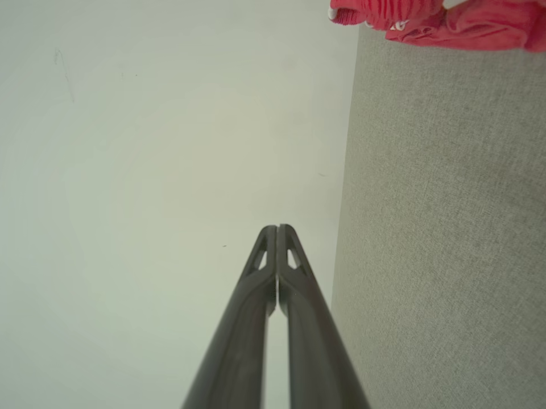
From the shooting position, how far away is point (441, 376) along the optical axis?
0.196m

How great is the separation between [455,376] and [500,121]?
0.576 ft

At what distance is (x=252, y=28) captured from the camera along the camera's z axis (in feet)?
1.574

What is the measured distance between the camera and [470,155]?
176mm

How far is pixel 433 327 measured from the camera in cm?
20.8

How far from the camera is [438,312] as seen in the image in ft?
0.664

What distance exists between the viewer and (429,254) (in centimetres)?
21.5

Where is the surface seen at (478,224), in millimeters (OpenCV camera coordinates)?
(131, 12, 168)

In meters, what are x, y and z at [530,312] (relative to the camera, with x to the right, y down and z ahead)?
(0.136, 0.057, 0.132)

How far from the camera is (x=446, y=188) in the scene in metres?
0.196

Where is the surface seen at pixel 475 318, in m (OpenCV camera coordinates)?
(0.133, 0.075, 0.167)

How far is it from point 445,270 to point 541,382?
8.5cm

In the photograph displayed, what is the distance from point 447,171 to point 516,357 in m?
0.124

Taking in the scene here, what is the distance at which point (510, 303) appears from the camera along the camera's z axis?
0.469 ft

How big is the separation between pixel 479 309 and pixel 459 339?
0.032 metres

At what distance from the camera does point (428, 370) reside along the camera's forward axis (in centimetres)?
21.3

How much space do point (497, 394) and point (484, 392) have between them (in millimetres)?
11
